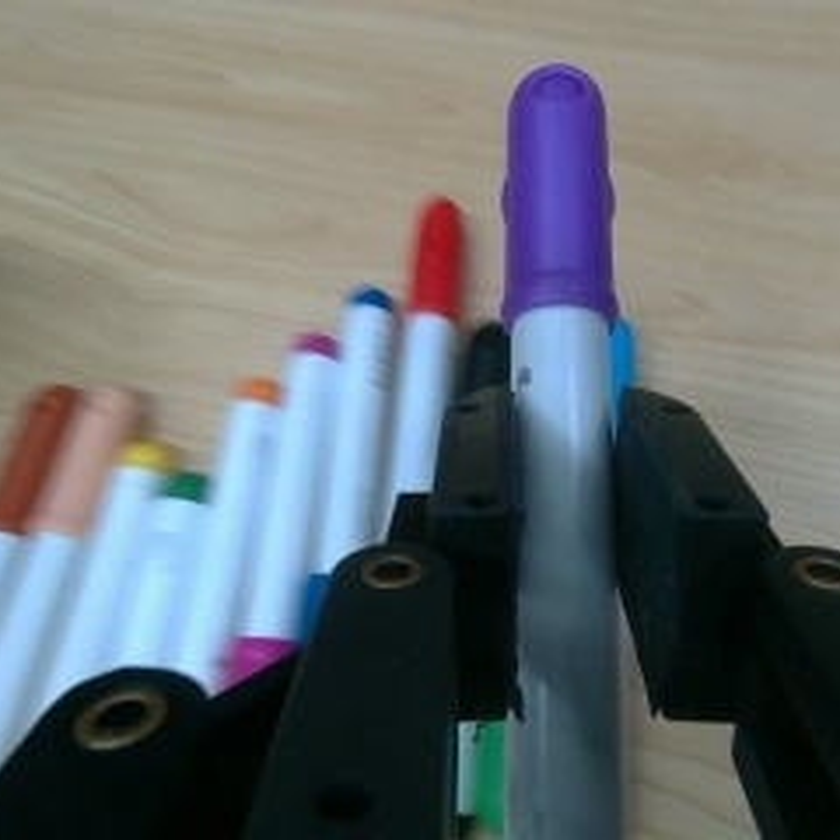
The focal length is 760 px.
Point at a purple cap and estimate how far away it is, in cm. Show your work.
Position in the image: (558, 190)
Edge pixels: (505, 197), (610, 197)
Size in the image = 610 − 505 = 105 px
Physical size ≈ 1.8 cm
Distance from the camera = focal length × physical size ÷ size in the image = 760 × 1.8 ÷ 105 = 13.0 cm
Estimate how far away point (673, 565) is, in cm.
7.7
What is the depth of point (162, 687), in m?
0.06
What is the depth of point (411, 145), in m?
0.27
